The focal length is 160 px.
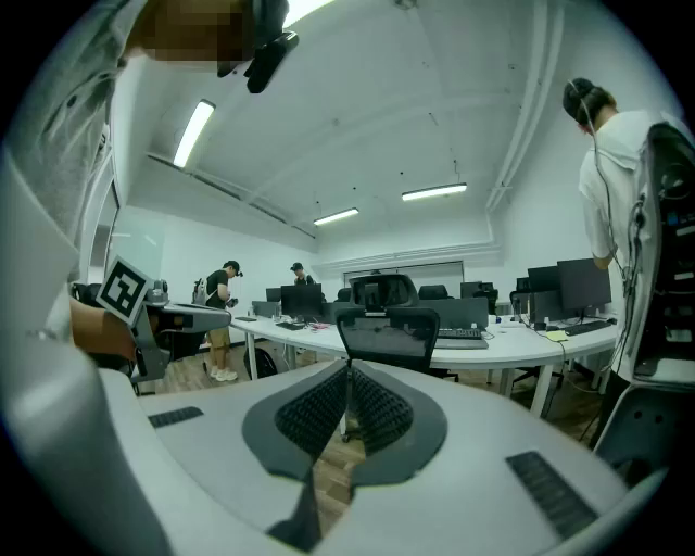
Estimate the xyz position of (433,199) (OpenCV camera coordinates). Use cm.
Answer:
(218.5, -205.4, 371.1)

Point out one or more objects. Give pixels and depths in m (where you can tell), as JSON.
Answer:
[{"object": "table", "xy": [521, 350]}, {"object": "chair", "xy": [388, 335], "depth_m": 0.738}]

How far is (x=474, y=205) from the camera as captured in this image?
3.25 meters

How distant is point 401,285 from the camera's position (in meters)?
0.71

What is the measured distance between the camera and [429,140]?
206.5 cm

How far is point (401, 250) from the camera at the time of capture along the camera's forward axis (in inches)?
166.59

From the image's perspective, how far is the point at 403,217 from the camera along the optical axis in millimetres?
4162

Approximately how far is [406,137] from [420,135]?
9.09 inches

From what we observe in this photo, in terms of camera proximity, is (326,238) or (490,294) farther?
(326,238)

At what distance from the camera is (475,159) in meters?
2.20

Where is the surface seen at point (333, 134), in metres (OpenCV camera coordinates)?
(-0.236, -2.270, 2.071)

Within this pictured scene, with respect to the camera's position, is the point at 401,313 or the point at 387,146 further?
the point at 387,146

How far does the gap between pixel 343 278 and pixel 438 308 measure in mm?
4070

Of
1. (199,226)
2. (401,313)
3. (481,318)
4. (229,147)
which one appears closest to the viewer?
(401,313)

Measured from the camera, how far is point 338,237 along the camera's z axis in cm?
519.2

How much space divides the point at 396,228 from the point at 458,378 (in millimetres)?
3728

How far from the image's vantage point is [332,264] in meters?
5.09

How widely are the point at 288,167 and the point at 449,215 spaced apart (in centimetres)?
378.7
